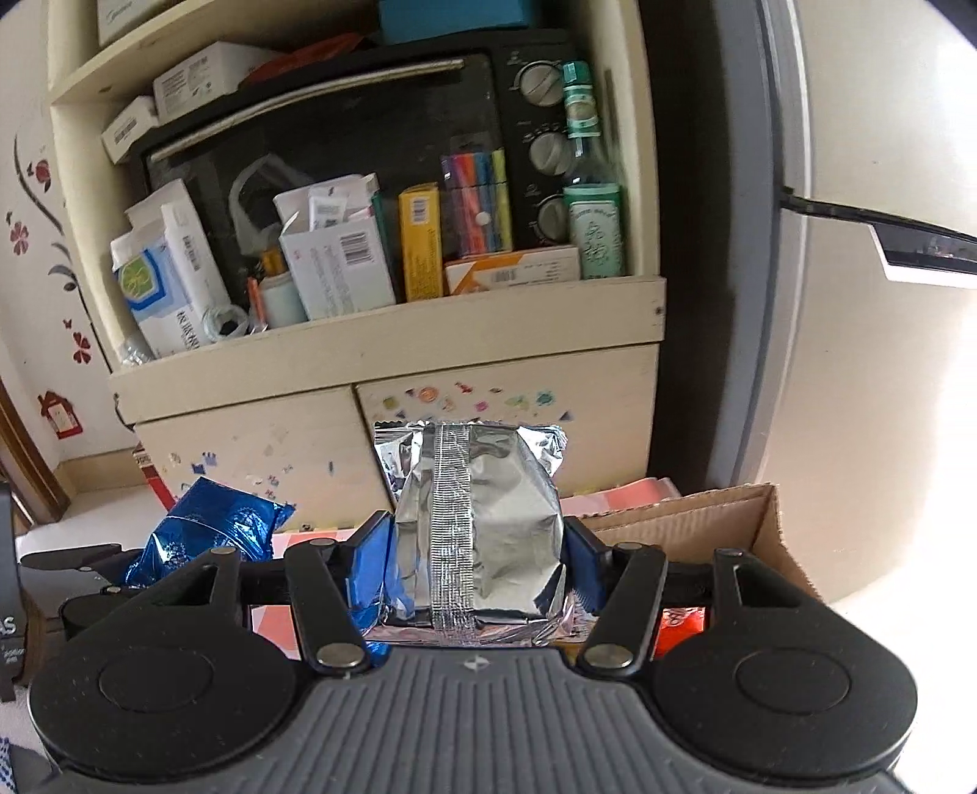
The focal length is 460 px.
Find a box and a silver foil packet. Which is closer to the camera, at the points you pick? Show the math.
Box: pixel (541, 265), depth ≈ 36.6 cm
Silver foil packet: pixel (480, 522), depth ≈ 11.5 cm
Depths: 11.5 < 36.6
Closer: silver foil packet
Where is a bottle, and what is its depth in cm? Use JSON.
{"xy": [592, 191], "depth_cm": 33.6}
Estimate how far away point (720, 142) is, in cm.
30.2
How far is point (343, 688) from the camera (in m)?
0.05
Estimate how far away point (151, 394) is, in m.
0.37
